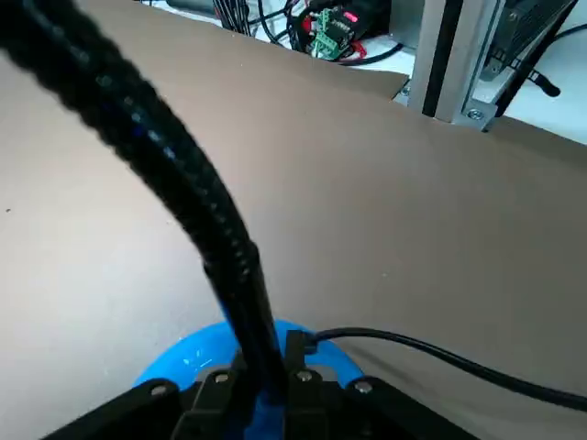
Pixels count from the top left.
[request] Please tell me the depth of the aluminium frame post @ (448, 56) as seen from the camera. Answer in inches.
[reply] 9.3 inches from the camera.
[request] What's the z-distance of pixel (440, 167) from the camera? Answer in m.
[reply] Estimated at 0.256 metres.
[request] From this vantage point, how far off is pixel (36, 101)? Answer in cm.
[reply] 37.0 centimetres.
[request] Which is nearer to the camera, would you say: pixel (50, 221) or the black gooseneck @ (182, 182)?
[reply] Going with the black gooseneck @ (182, 182).
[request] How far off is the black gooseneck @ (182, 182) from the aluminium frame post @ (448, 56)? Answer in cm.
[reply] Looks like 24.2 centimetres.
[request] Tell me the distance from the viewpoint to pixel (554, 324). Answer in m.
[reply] That's 0.185 metres.
